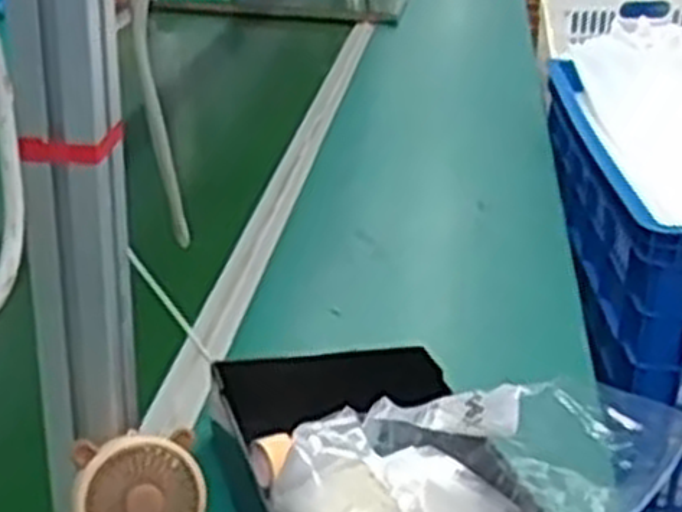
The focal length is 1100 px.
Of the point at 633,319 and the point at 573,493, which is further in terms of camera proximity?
the point at 633,319

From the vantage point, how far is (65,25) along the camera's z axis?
1.689ft

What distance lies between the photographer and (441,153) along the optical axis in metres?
1.796

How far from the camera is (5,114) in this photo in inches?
15.72

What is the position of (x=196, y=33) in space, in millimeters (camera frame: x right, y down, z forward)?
(-265, -408, 2047)

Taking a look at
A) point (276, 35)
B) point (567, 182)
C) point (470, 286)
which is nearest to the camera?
point (470, 286)

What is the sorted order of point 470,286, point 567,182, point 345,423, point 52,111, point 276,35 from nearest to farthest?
point 52,111
point 345,423
point 470,286
point 567,182
point 276,35

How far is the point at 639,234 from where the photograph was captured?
1.055 meters

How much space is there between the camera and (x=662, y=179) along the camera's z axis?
63.08 inches

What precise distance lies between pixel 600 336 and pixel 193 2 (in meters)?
1.105

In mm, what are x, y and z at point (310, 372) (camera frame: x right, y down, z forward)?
(-21, 81, 761)

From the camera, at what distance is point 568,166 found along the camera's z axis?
1408 millimetres

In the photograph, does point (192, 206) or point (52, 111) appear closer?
point (52, 111)

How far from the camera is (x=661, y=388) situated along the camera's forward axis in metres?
1.122

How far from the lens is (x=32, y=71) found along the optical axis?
0.527 m

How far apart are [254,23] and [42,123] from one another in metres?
1.529

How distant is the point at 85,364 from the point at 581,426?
0.292 m

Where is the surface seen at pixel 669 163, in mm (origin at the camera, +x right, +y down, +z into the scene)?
(474, -133, 1589)

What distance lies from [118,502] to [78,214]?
0.501 feet

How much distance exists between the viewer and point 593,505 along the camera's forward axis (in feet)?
2.091

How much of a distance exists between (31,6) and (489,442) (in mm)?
377

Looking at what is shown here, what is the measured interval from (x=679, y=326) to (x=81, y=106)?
29.24 inches

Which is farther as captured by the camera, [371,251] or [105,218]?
[371,251]
